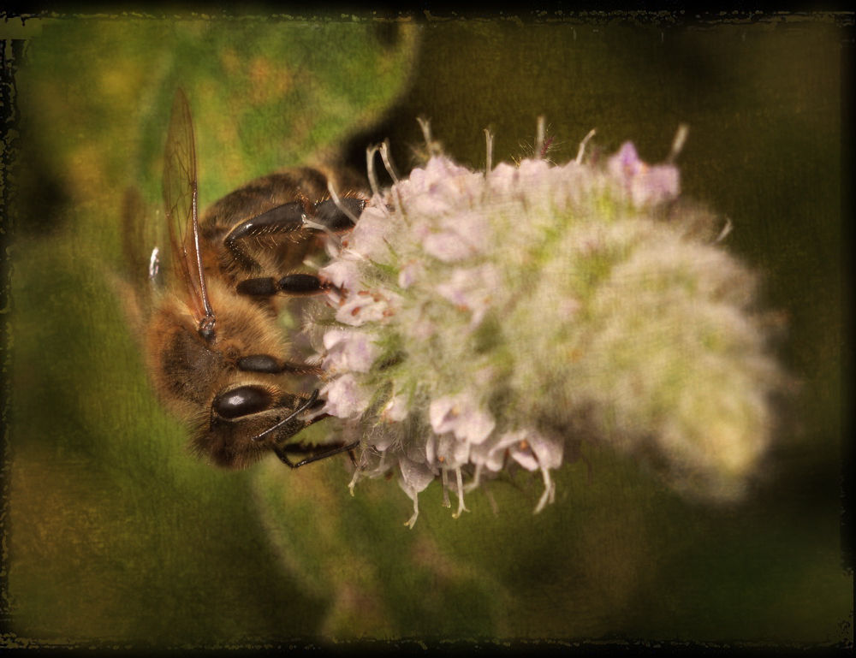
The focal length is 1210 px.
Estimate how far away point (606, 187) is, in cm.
3.8
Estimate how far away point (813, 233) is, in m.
0.041
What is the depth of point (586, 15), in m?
0.042
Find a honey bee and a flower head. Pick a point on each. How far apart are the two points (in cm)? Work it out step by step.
Honey bee: at (238, 303), depth ~ 4.3 cm
Flower head: at (544, 328), depth ~ 3.5 cm
Difference across the image ~ 1.0 cm
Depth difference = 4.3 - 3.5 = 0.8 cm
Straight-line distance = sqrt(difference across the image**2 + depth difference**2) = sqrt(1.0**2 + 0.8**2) = 1.3 cm
